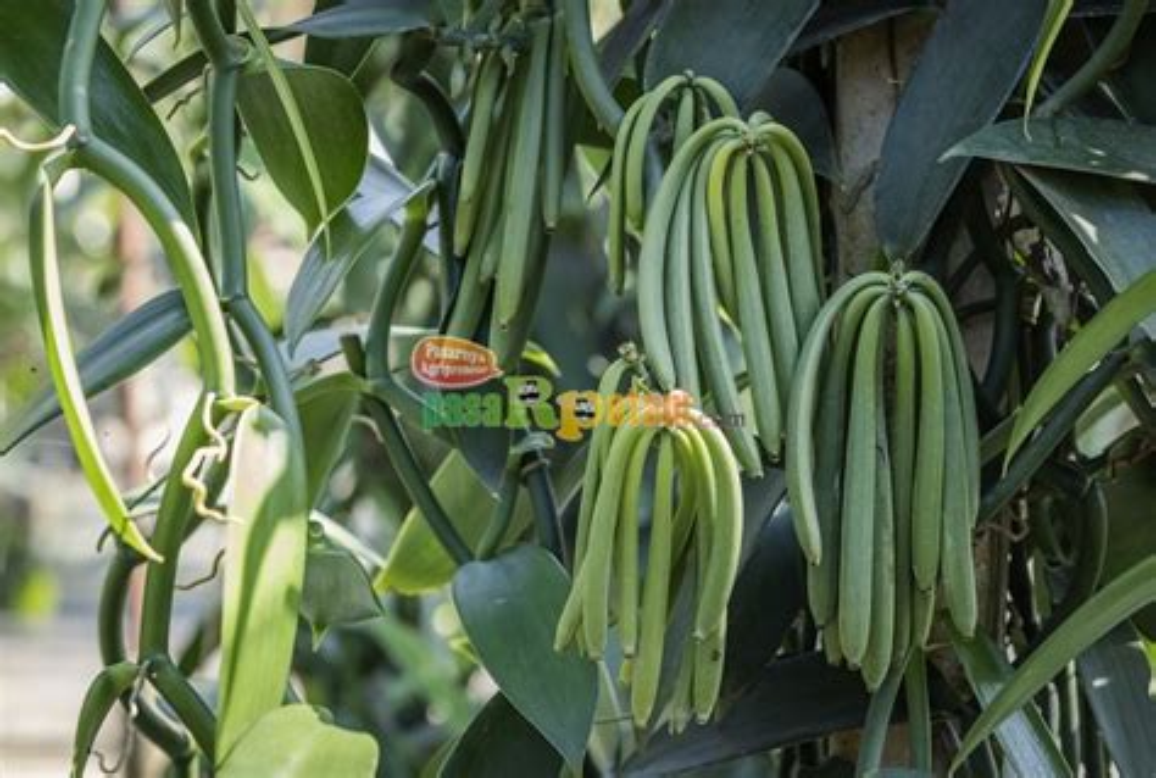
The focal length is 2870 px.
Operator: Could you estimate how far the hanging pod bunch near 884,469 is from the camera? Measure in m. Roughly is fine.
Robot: 1.37 metres
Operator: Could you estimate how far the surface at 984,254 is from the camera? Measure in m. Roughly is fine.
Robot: 1.56 metres
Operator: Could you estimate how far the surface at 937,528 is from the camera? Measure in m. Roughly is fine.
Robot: 1.36 metres
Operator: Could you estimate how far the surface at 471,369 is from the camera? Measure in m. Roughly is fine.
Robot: 1.58 metres
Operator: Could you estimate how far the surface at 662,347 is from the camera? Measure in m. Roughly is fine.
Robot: 1.33 metres
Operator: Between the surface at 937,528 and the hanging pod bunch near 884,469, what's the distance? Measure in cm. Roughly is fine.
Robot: 4 centimetres
